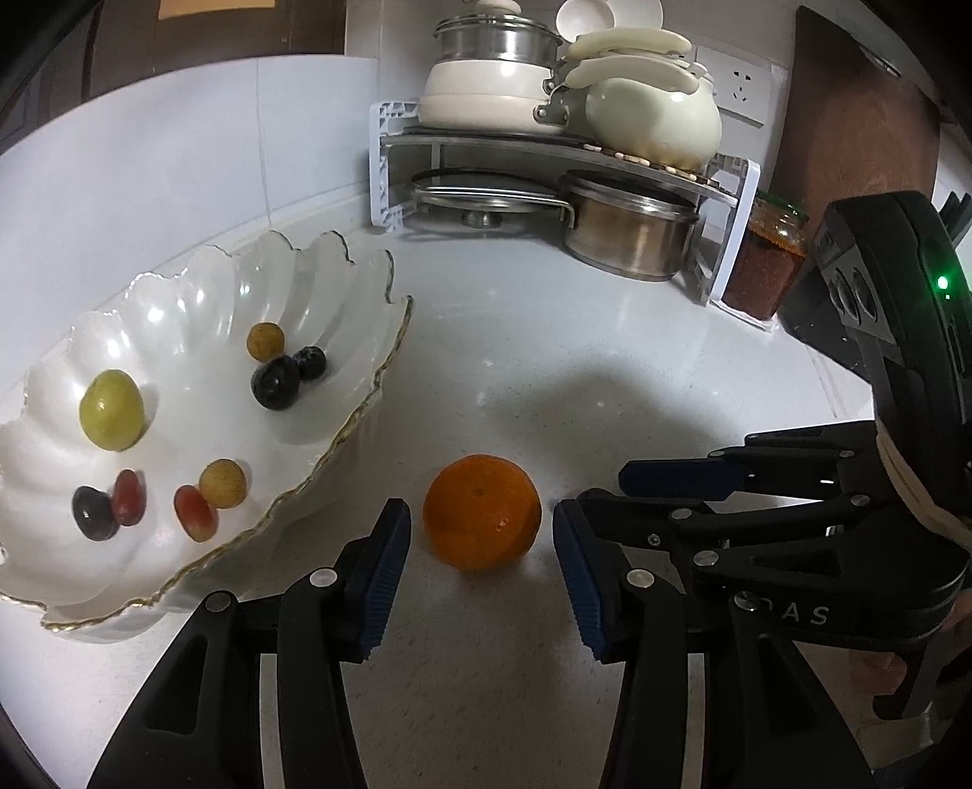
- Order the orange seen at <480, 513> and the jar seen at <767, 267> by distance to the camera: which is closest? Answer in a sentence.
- Checking the orange seen at <480, 513> against the jar seen at <767, 267>, the one with less depth is the orange.
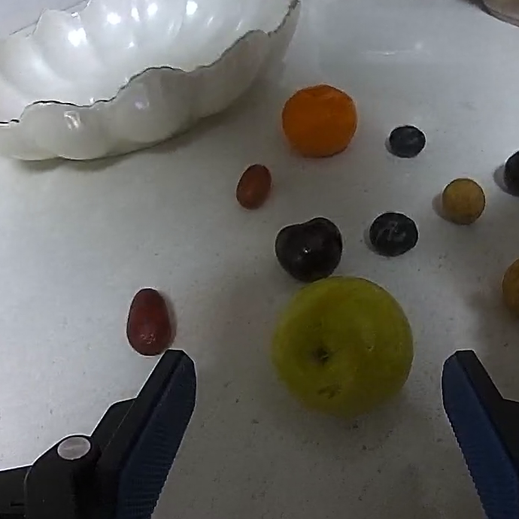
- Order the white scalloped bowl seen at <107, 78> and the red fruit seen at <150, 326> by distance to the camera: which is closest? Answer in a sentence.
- Checking the white scalloped bowl seen at <107, 78> against the red fruit seen at <150, 326>, the one with less depth is the red fruit.
